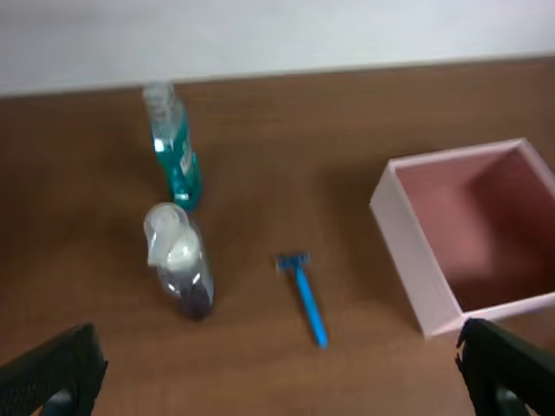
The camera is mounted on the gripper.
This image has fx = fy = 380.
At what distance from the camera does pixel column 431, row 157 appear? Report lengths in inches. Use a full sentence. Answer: The distance from the camera to pixel column 431, row 157 is 18in.
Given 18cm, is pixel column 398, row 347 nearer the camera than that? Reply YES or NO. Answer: NO
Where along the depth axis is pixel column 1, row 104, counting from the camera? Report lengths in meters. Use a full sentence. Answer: From the lens, pixel column 1, row 104 is about 0.60m away.
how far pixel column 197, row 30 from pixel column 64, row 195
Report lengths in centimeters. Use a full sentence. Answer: The estimated distance from pixel column 64, row 195 to pixel column 197, row 30 is 31cm.
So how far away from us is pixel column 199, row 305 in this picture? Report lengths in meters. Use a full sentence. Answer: From the lens, pixel column 199, row 305 is about 0.40m away.
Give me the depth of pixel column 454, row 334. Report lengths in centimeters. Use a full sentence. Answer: The z-distance from the camera to pixel column 454, row 334 is 43cm.
